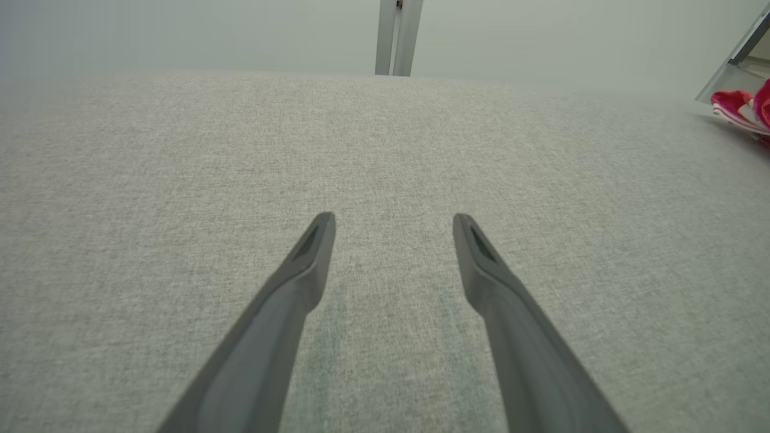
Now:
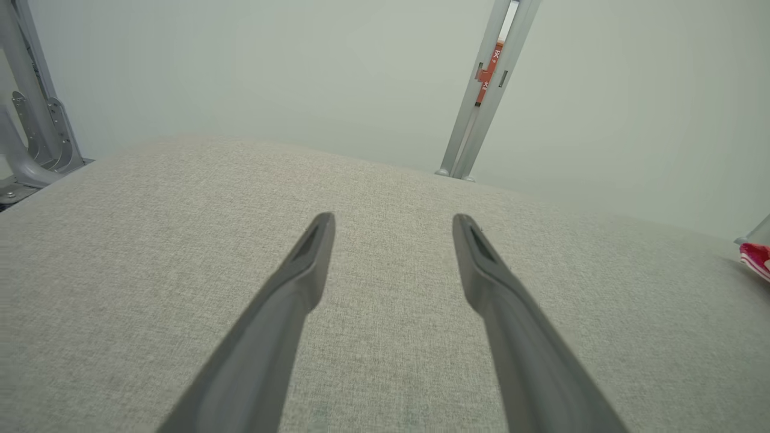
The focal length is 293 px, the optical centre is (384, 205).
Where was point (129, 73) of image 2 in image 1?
out of view
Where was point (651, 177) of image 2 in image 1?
[601, 49]
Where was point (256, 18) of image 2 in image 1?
out of view
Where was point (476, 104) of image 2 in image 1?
out of view
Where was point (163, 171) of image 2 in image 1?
out of view
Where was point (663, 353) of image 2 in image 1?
[666, 228]
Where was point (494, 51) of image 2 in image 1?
out of view
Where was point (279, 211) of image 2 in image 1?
[106, 153]
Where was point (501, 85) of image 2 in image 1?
out of view
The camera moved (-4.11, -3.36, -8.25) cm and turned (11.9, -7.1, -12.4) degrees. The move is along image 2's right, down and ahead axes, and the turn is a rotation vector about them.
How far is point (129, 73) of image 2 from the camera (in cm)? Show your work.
Same point in image 1: out of view, so can't triangulate
Depth: about 66.1 cm
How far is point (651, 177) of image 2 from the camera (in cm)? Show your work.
Same point in image 1: (601, 49)
Lens distortion: too large to triangulate
Depth: about 74.8 cm
